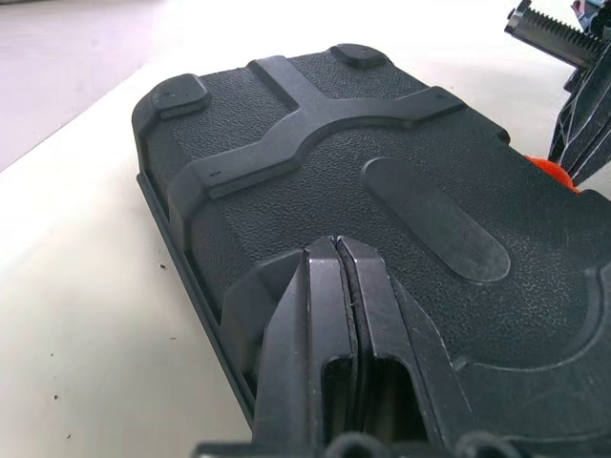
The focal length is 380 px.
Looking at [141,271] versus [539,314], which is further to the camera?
[141,271]

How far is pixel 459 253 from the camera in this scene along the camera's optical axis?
0.385 feet

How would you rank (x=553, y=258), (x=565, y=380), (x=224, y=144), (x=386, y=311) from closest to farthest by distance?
(x=386, y=311) < (x=565, y=380) < (x=553, y=258) < (x=224, y=144)

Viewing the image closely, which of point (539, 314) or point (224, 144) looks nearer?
point (539, 314)

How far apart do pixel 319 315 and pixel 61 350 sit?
12.5 cm

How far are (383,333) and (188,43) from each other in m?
0.339

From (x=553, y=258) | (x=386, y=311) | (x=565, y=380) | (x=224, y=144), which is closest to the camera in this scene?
(x=386, y=311)

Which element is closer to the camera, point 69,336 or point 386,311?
point 386,311

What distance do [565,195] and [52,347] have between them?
7.93 inches

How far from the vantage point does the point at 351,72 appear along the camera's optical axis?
0.632 feet

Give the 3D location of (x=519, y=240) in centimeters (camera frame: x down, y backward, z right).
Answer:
(0.4, -12.4, 7.0)

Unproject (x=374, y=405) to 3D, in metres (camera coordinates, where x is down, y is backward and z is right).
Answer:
(0.029, -0.062, 0.011)

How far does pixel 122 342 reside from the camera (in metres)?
0.143

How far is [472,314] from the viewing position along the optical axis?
104mm

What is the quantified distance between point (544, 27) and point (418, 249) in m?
0.160

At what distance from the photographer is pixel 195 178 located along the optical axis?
0.447 ft

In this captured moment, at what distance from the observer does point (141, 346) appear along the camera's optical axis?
142 millimetres

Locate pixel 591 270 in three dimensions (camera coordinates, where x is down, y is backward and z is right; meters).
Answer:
(0.013, -0.119, 0.091)

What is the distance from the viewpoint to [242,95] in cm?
17.5

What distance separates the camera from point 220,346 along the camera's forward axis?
13.2 cm

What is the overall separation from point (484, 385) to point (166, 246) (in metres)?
0.131

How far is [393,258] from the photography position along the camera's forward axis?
114 mm

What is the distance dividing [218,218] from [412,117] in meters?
0.092
